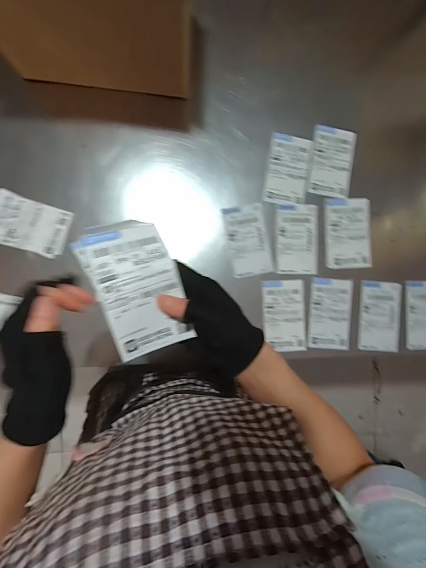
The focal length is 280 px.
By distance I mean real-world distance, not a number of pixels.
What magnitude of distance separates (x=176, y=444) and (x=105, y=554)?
87mm

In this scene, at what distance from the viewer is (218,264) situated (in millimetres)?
527

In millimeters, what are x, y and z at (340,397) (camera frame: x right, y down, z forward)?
(637, 568, 1383)

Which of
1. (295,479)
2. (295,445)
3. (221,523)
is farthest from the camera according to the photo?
(295,445)

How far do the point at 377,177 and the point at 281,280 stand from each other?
0.600m

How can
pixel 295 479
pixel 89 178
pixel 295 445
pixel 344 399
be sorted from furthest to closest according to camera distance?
pixel 344 399 > pixel 89 178 > pixel 295 445 > pixel 295 479

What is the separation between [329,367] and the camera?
4.562ft

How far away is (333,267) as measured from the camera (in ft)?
1.722

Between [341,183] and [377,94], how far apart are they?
0.402 metres

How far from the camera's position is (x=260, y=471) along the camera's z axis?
19.0 centimetres

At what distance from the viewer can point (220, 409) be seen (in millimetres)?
270

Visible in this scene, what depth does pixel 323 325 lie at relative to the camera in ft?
1.719

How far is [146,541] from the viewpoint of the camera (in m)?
0.162

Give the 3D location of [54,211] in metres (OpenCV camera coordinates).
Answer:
(-0.274, -0.125, 0.481)

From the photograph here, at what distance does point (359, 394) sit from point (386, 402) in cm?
13.4

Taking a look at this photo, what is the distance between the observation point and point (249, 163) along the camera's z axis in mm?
523

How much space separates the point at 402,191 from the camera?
0.811 meters

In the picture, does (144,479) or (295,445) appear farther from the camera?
(295,445)

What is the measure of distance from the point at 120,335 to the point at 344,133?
1.785ft

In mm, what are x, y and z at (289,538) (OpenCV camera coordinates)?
(44, 147, 159)

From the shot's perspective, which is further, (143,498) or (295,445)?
(295,445)

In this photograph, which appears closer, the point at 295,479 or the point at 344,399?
the point at 295,479

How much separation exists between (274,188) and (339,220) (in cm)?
13.7
